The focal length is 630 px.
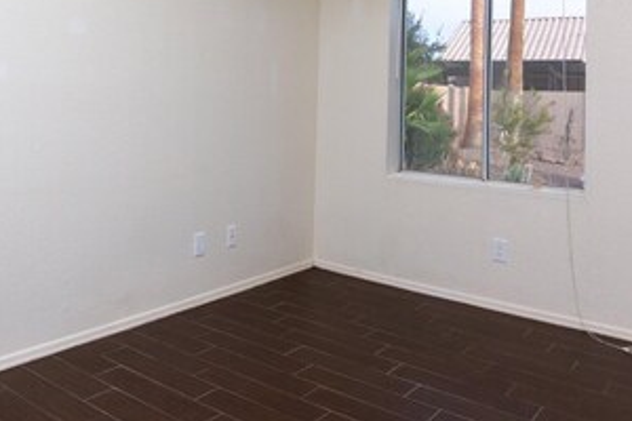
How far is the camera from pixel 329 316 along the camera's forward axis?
3.52 metres

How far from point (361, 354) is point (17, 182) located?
5.65 ft

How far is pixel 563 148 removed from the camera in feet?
11.6

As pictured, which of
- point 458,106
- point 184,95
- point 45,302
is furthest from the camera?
point 458,106

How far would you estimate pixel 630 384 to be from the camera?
290 centimetres

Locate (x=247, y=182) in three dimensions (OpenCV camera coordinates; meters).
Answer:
(-0.43, -0.18, 3.82)

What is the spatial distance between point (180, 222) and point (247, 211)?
55cm

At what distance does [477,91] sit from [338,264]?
1.46 m

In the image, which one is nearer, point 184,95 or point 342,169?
point 184,95

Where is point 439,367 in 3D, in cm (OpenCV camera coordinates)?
(53, 68, 296)

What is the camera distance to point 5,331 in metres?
2.65

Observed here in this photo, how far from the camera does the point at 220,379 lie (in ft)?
8.87

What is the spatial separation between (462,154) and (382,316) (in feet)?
3.68

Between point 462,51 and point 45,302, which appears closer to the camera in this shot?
point 45,302

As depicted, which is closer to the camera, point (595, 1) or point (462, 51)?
point (595, 1)

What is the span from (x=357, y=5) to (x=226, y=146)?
133 cm

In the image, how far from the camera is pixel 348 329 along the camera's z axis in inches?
132

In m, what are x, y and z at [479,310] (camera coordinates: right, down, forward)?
(0.90, 0.54, 3.74)

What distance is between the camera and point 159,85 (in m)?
3.16

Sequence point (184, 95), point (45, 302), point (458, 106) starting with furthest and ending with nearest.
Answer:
point (458, 106) → point (184, 95) → point (45, 302)

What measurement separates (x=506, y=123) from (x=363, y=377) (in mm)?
1780

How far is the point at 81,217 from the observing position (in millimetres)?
2883

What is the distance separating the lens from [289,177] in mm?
4157
